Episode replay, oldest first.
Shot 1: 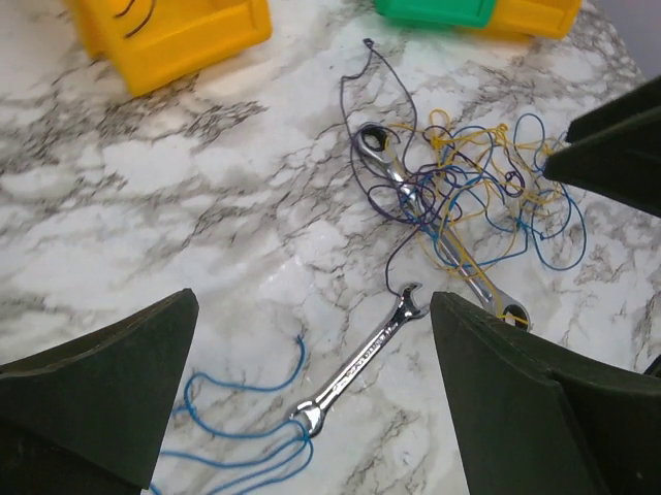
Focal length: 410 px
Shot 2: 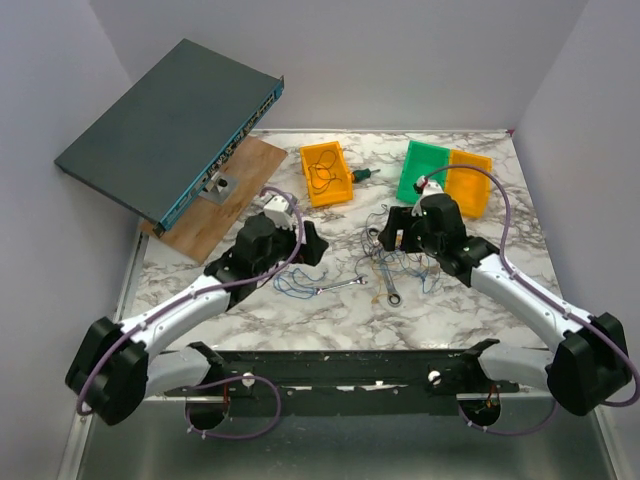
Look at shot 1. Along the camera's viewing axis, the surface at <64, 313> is 23.9 centimeters out.
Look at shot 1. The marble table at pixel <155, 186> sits 27.7 centimeters from the camera.
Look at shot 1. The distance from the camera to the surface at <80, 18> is 24.9 centimeters.
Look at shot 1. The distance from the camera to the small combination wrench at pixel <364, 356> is 29.9 centimeters.
